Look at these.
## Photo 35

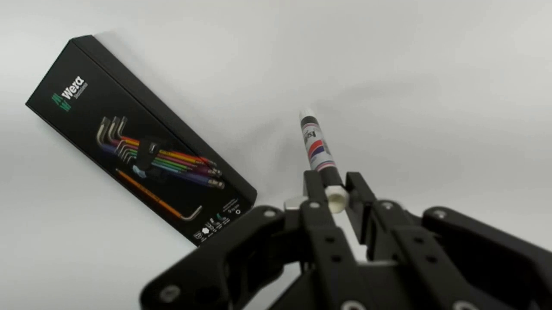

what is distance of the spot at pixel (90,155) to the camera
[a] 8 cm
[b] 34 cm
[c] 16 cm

b

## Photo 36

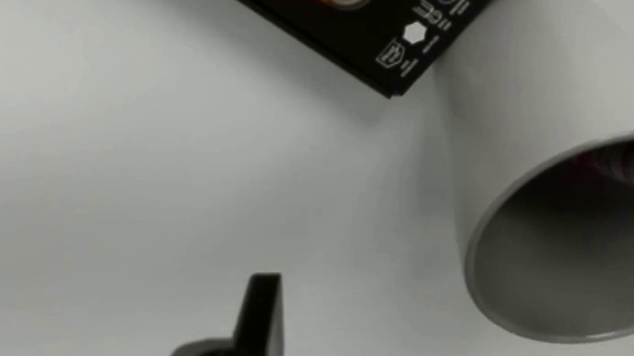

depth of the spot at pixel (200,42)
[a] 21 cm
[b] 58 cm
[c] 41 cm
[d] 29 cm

d

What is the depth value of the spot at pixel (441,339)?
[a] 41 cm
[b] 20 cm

a

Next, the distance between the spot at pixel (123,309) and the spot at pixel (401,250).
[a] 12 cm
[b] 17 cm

b

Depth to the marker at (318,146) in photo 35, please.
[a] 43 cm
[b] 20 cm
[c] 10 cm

b

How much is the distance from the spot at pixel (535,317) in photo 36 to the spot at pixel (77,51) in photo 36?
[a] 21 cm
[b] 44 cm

a

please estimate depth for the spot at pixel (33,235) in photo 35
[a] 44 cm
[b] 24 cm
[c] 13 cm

a

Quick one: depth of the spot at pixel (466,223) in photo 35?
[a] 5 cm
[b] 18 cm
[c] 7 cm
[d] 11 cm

d

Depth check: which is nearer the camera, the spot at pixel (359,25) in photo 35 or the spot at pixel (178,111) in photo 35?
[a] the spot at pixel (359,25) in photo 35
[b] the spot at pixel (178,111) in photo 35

a

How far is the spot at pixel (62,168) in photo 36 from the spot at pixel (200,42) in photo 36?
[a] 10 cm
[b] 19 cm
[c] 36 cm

a

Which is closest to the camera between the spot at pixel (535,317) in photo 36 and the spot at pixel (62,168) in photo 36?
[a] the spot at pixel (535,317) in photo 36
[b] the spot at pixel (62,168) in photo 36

a

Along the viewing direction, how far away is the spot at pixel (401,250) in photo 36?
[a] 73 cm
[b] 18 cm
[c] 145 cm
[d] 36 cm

d

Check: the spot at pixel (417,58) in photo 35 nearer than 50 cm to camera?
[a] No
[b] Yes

b

